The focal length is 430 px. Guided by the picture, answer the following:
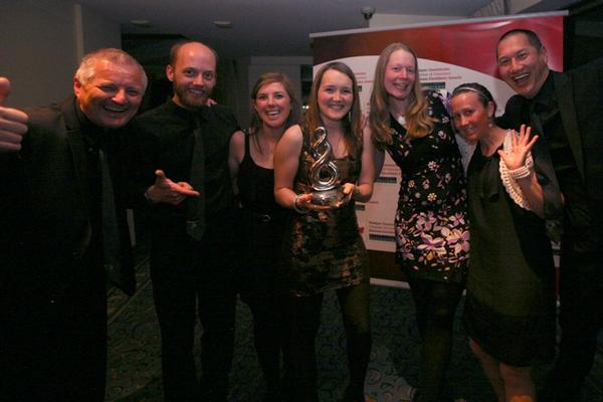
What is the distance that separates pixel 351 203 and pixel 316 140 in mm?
334

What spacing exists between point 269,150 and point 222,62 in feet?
27.4

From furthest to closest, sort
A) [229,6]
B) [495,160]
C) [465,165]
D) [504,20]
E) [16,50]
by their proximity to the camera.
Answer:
[229,6], [16,50], [504,20], [465,165], [495,160]

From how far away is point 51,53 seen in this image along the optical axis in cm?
457

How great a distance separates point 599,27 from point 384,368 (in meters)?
3.43

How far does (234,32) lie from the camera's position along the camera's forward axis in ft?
22.7

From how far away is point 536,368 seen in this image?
102 inches

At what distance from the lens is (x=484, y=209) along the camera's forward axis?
5.68 ft

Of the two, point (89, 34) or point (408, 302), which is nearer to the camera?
point (408, 302)

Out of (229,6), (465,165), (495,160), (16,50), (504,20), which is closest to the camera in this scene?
(495,160)

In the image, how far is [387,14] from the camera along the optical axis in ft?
18.5

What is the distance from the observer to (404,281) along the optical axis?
155 inches

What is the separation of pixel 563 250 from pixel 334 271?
3.11 feet

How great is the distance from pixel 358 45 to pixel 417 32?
51 centimetres

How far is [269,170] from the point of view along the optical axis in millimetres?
2064

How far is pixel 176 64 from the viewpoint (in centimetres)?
201

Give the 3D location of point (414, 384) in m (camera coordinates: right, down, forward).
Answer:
(0.66, 1.06, 2.48)

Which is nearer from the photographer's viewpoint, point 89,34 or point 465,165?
point 465,165

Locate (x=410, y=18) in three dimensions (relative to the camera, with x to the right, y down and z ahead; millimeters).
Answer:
(1452, -2428, 5699)

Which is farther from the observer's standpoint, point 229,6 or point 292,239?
point 229,6

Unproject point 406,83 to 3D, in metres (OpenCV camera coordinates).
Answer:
(0.49, -0.55, 2.01)

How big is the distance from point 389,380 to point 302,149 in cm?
154

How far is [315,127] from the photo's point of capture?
6.32ft
